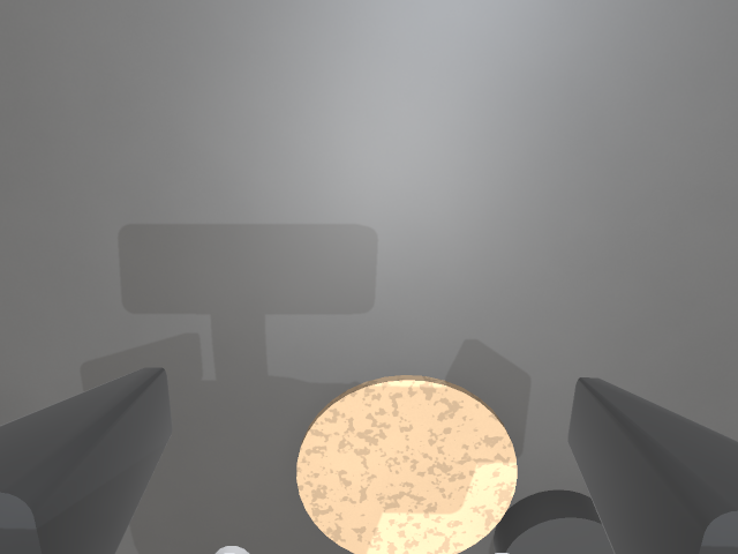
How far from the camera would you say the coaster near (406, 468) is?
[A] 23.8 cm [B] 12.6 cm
A
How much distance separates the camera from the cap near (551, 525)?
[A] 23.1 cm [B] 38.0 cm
A
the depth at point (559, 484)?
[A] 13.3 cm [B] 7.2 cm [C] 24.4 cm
C
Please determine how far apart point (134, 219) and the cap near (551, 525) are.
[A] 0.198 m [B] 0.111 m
A
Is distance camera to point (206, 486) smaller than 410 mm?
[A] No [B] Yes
B
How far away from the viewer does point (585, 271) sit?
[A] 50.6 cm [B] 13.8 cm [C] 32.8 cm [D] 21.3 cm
D
